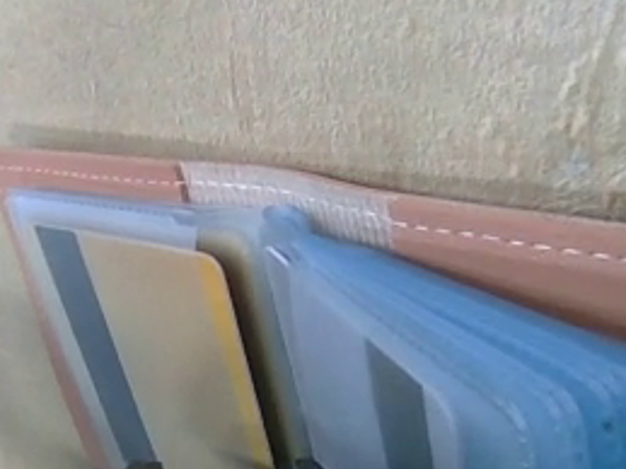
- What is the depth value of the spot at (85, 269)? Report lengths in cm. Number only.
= 16.7
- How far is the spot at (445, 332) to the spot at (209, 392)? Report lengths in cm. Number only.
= 6.3
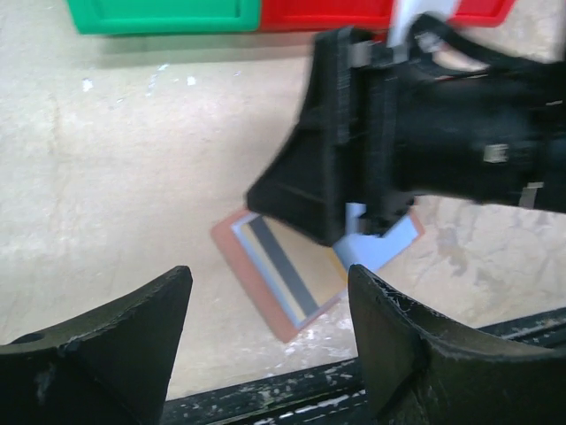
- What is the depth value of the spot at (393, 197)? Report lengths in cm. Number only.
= 16.8
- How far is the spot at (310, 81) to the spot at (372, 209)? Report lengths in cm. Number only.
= 6.7
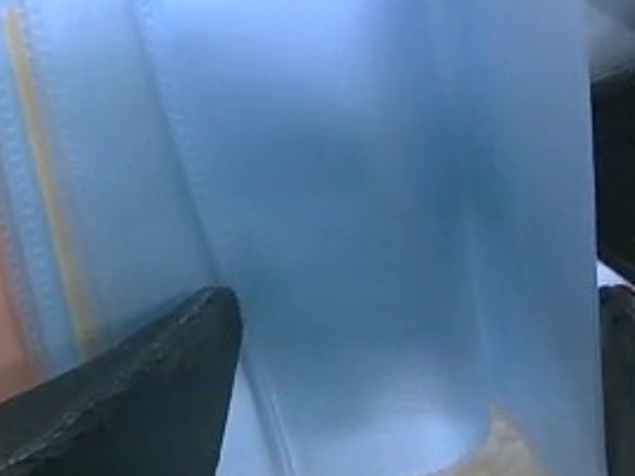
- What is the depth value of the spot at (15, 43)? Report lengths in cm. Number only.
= 14.2
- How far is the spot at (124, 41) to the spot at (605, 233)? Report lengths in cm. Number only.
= 8.5
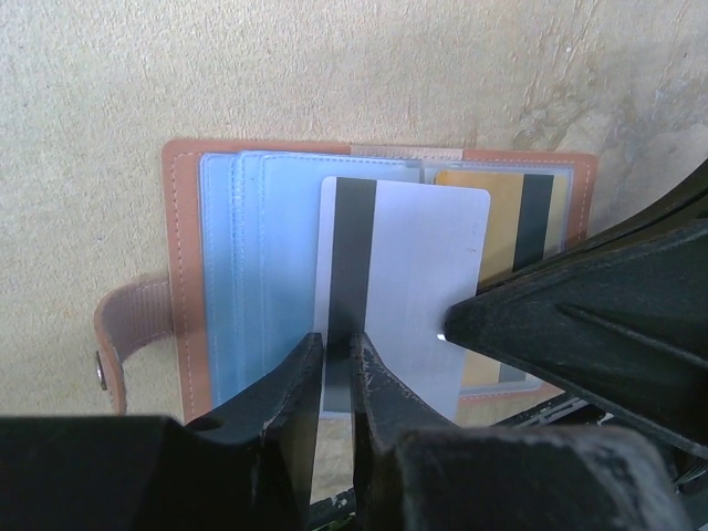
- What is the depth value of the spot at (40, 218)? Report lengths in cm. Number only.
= 12.1
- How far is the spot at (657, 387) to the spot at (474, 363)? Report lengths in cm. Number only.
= 6.6
